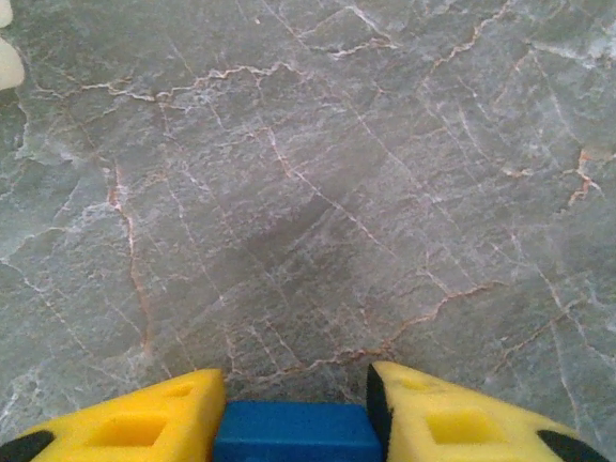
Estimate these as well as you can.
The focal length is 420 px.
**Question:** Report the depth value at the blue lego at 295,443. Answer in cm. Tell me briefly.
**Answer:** 7.6 cm.

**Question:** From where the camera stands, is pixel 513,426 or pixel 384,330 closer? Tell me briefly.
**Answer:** Pixel 513,426, by the look of it.

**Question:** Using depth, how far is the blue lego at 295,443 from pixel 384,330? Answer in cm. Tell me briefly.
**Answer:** About 3.3 cm, straight-line.

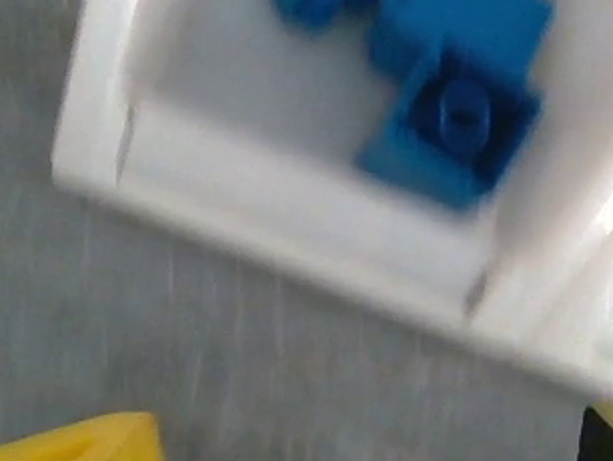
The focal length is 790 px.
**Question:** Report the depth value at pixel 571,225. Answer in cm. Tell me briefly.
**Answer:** 16.9 cm.

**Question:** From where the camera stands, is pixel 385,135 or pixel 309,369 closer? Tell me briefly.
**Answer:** Pixel 385,135, by the look of it.

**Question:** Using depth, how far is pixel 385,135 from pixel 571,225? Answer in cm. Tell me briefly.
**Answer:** About 4.8 cm, straight-line.

